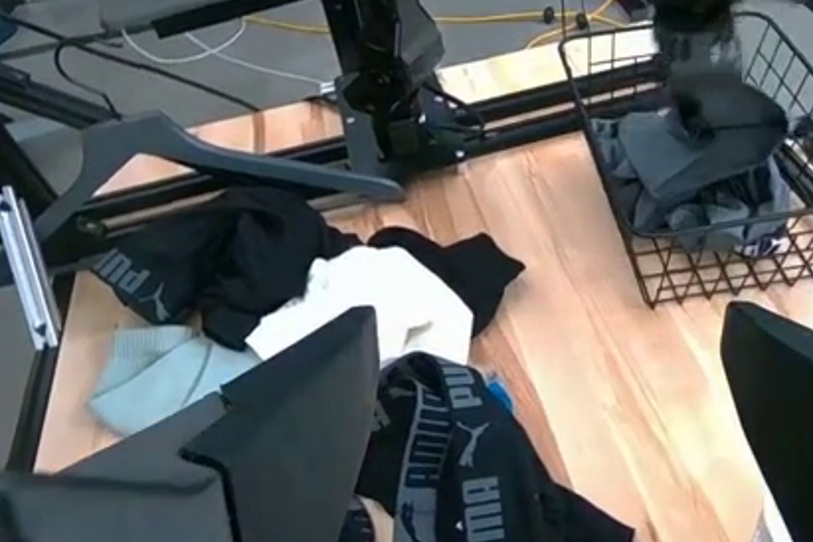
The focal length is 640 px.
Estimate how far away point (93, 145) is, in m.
0.59
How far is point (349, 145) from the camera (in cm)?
72.4
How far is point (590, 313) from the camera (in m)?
0.57
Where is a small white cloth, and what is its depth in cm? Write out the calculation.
Location: (372, 277)
Endpoints: (283, 305), (465, 305)
Span in pixels = 465 - 283 = 182 px
Actual span: about 16.7 cm
Depth = focal length * actual span / span in pixels = 640 * 16.7 / 182 = 58.7 cm
